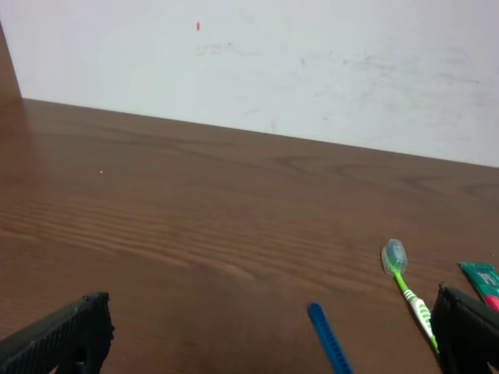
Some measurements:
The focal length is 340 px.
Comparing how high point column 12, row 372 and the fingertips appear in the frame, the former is lower.
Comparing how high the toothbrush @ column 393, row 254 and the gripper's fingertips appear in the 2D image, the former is higher.
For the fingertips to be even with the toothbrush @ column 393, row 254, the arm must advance 208 mm.
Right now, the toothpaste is 335 mm from the gripper tips.
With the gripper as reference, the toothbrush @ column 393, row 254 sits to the right.
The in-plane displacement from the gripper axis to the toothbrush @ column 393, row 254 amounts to 130 mm to the right and 139 mm down.
